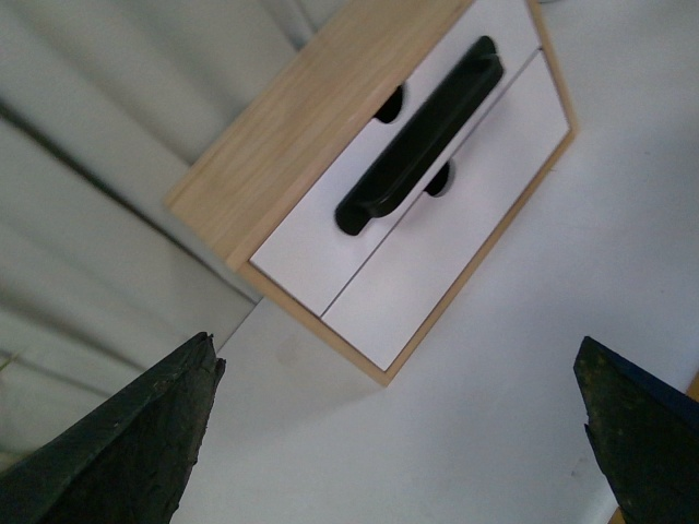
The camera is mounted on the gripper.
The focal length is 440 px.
Checking: how far is the drawer at (317, 246) from my camera right now, in cm? If it isn't there, say absent.
33.1

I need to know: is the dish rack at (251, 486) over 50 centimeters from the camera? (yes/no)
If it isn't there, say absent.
absent

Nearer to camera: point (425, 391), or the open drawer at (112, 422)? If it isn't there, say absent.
absent

